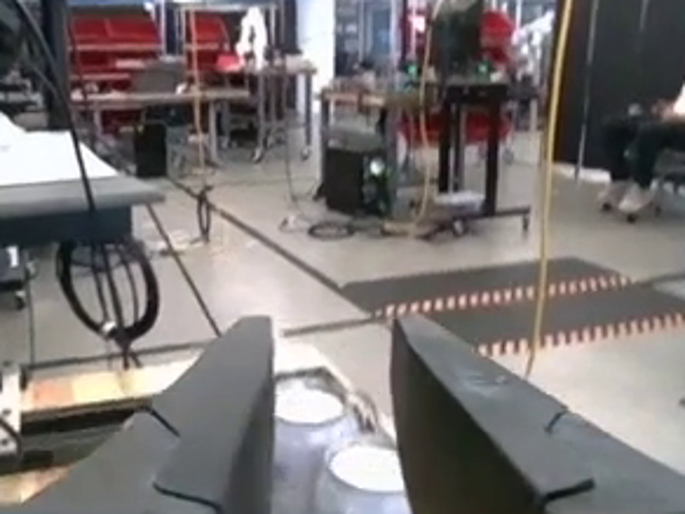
distance camera to pixel (x=505, y=221): 17.4 feet
pixel (x=604, y=45) depth: 18.1 feet
range to pixel (x=564, y=245): 15.5 feet
pixel (x=458, y=214) depth estimate: 16.8 feet
pixel (x=188, y=289) observed depth: 12.2 feet
range offset pixel (x=195, y=198) behind pixel (x=315, y=451): 16.0 feet
distance between pixel (x=195, y=198) and pixel (x=188, y=289): 5.7 feet
